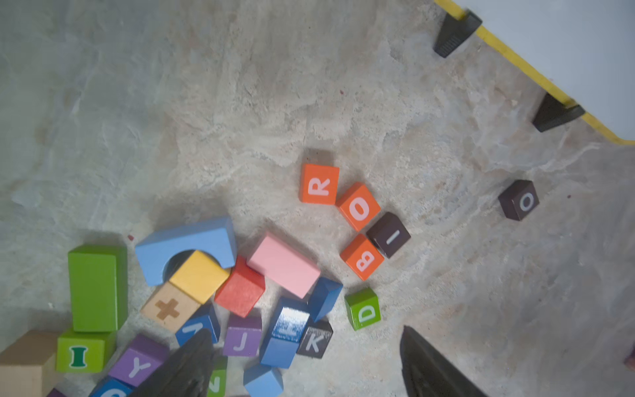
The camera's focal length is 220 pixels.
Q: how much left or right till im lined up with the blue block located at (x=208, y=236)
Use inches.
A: Roughly 2.7 inches left.
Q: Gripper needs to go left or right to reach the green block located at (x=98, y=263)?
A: left
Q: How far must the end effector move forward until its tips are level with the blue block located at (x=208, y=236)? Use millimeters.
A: It's 66 millimeters.
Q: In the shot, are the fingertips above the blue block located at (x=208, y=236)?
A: No.
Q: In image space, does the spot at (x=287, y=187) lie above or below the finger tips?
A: In the picture, the spot at (x=287, y=187) is above the finger tips.
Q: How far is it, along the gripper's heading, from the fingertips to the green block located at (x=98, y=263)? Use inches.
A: Estimated 2.3 inches.
